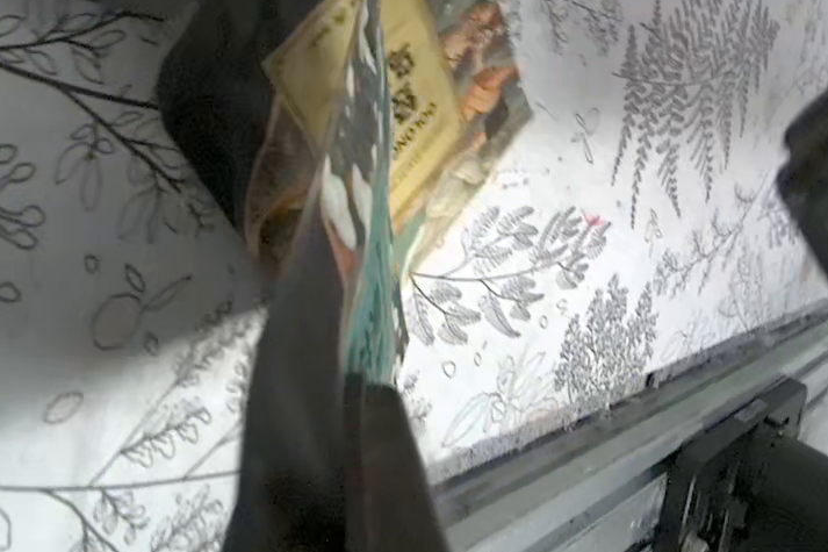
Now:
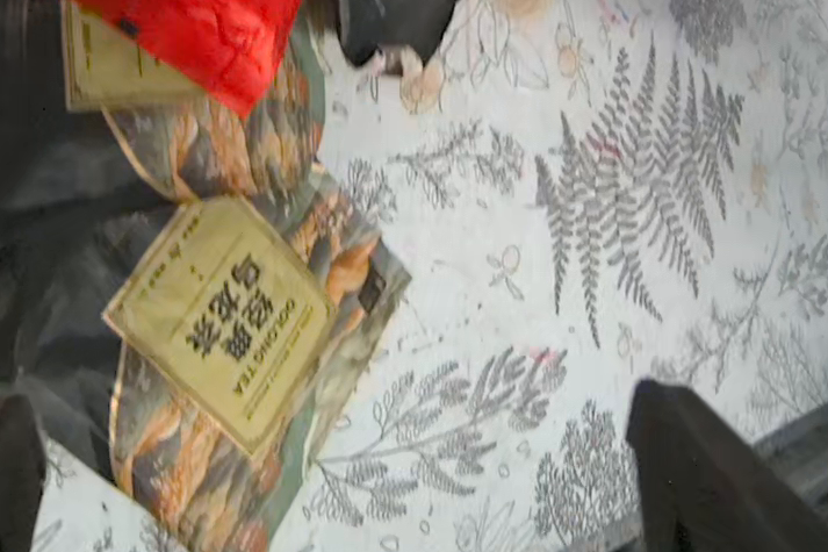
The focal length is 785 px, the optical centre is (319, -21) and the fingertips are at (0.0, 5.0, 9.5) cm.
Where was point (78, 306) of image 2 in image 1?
[255, 45]
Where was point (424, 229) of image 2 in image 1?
[536, 68]
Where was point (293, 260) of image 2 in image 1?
[442, 63]
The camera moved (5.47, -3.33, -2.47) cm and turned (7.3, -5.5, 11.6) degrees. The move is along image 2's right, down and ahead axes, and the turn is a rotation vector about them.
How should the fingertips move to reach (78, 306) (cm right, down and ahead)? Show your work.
Match in image 1: (255, 45)
Lens distortion: small
With the camera's turn undone = (255, 45) rotated by (-7.3, 5.5, -11.6) degrees = (355, 151)
Disparity in x = 355 - 78 = 277 px
Pixels from centre = 355 - 319 = 36 px
Depth = (focal length * move right - pixels from centre * move ahead) / disparity = (785 * 5.47 - 36 * (-2.47)) / 277 = (4293.95 - (-88.92)) / 277 = 4382.87 / 277 = 15.8 cm
Right of the camera ≈ -4.9 cm
Down from the camera ≈ 6.2 cm
Offset = (right, down, depth) - fingertips = (-4.9, 6.2, 15.8) - (0.0, 5.0, 9.5) = (-4.9, 1.2, 6.3) cm
Is that point where the fingertips would close? no
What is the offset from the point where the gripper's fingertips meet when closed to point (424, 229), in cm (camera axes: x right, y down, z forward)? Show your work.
Match in image 1: (536, 68)
Lens distortion: small
With the camera's turn undone = (536, 68) rotated by (-7.3, 5.5, -11.6) degrees = (649, 119)
Disparity in x = 649 - 424 = 225 px
Pixels from centre = 649 - 319 = 330 px
Depth = (focal length * move right - pixels from centre * move ahead) / disparity = (785 * 5.47 - 330 * (-2.47)) / 225 = (4293.95 - (-815.1)) / 225 = 5109.05 / 225 = 22.7 cm
Right of the camera ≈ 3.0 cm
Down from the camera ≈ 6.8 cm
Offset = (right, down, depth) - fingertips = (3.0, 6.8, 22.7) - (0.0, 5.0, 9.5) = (3.0, 1.8, 13.2) cm
Is that point where the fingertips would close? no
